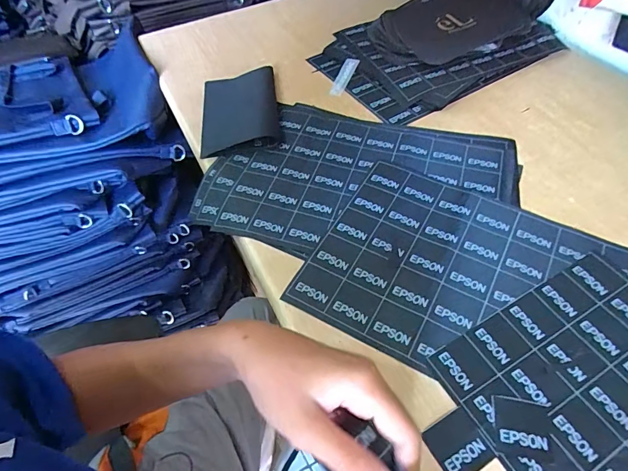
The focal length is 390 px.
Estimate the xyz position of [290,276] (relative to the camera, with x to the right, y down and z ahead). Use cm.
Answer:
(-2.3, 3.9, 37.7)

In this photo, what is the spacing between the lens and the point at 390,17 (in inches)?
23.50

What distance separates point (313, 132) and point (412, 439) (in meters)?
0.38

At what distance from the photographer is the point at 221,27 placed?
26.83 inches

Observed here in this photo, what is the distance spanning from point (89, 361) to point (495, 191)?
0.42m

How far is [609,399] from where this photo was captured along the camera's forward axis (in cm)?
30.0

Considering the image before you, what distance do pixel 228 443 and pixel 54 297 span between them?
417mm

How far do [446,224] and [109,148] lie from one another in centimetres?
50.3

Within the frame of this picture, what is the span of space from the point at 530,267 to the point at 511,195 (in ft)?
0.30

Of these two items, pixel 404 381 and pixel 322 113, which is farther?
pixel 322 113

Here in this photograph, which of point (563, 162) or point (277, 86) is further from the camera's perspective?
point (277, 86)

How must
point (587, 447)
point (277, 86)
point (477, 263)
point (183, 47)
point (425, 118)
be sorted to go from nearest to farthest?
point (587, 447) → point (477, 263) → point (425, 118) → point (277, 86) → point (183, 47)

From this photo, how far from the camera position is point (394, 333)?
13.32 inches

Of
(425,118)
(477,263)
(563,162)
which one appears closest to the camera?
(477,263)

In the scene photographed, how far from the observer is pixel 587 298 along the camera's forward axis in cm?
35.1

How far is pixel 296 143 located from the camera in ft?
1.60

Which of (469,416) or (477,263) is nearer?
(469,416)

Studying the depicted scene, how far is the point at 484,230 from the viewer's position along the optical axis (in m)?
0.40

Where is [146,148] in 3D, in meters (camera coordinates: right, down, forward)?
(-0.268, -0.140, 0.631)

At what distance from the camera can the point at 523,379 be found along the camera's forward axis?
311 mm

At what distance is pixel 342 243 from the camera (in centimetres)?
39.7

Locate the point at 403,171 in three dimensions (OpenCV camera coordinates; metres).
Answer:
(0.103, -0.073, 0.451)

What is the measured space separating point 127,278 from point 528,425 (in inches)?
27.16
